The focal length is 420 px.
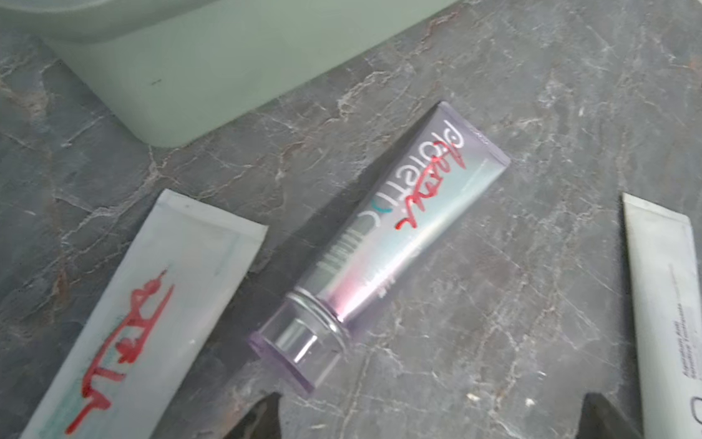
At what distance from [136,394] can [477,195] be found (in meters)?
0.167

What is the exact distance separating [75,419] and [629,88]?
347 mm

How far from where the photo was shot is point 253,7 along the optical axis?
150 millimetres

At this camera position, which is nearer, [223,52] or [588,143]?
[223,52]

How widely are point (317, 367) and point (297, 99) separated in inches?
5.10

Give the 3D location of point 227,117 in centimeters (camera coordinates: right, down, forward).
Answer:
(-5.6, -4.6, 20.9)

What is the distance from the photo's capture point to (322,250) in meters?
0.190

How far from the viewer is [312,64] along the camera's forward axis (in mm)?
213

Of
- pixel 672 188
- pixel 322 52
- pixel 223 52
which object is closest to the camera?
pixel 223 52

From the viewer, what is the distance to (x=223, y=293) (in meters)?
0.186

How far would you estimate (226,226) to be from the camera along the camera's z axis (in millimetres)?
198

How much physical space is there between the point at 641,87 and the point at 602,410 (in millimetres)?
286

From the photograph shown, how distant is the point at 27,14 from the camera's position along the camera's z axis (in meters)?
0.102

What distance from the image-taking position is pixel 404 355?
0.644ft

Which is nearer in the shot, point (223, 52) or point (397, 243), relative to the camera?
point (223, 52)

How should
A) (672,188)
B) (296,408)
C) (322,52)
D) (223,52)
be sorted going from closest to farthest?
1. (223,52)
2. (296,408)
3. (322,52)
4. (672,188)

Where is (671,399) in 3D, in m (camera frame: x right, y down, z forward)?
(0.158, 0.084, 0.186)

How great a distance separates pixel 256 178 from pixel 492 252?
126 millimetres

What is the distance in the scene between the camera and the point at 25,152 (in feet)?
0.676

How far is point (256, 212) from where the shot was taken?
0.208 m

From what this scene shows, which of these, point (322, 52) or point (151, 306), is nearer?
point (151, 306)

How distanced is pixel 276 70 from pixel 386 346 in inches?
5.10

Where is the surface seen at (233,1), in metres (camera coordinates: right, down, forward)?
(-0.037, -0.067, 0.142)
